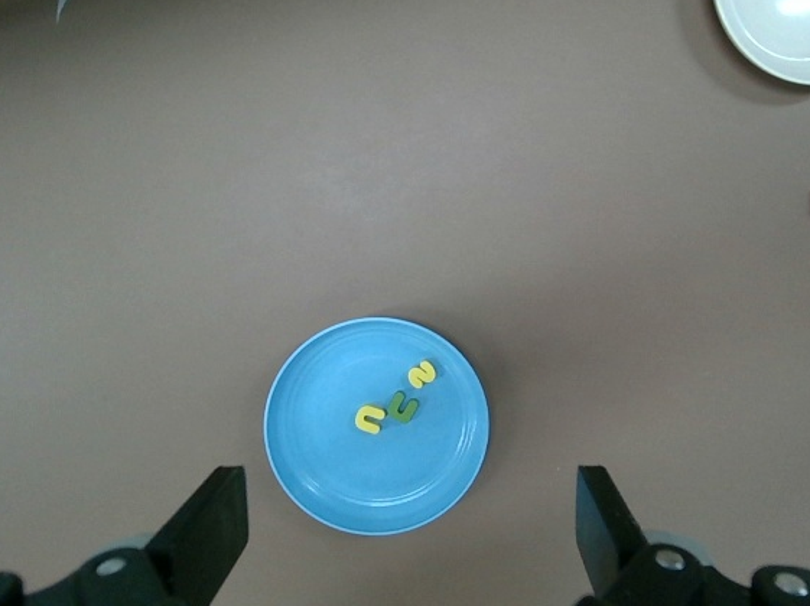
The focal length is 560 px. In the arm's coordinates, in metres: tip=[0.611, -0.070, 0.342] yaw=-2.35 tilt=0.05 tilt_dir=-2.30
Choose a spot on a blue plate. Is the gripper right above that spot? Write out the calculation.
Blue plate: pixel (394, 479)
Where the gripper would land: (420, 301)
Gap right in the image ~ -0.028 m
Gap up in the image ~ -0.164 m
Image right, in the arm's axes = (cos(yaw), sin(yaw)) = (cos(-2.35), sin(-2.35)) = (-0.703, -0.711)
Image up, in the arm's axes = (-sin(yaw), cos(yaw)) = (0.711, -0.703)
Move = gap right * image right + gap up * image up = -0.028 * (-0.703, -0.711) + (-0.164) * (0.711, -0.703) = (-0.097, 0.135) m
New position = tip + move = (0.611, -0.070) + (-0.097, 0.135) = (0.514, 0.065) m
Length of the move = sqrt((-0.097)**2 + 0.135**2) = 0.166 m
Lined up (within 0.02 m)? 0.166 >= 0.02, so no
